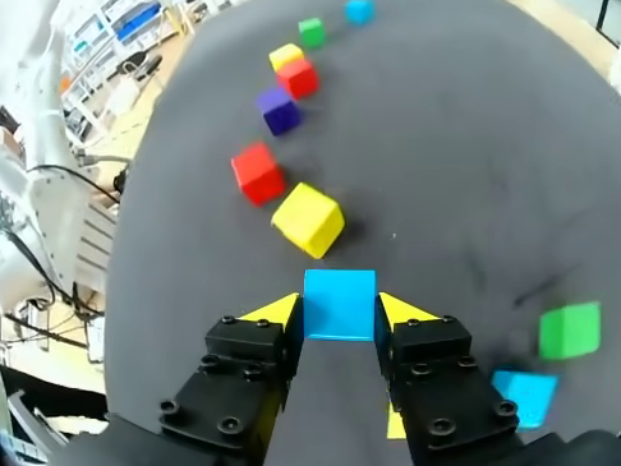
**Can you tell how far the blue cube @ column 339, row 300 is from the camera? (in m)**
Roughly 0.104 metres from the viewpoint.

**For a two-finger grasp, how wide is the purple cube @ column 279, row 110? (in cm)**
Best guess: 3.1 centimetres.

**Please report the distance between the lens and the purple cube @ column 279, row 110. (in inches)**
About 8.7 inches.

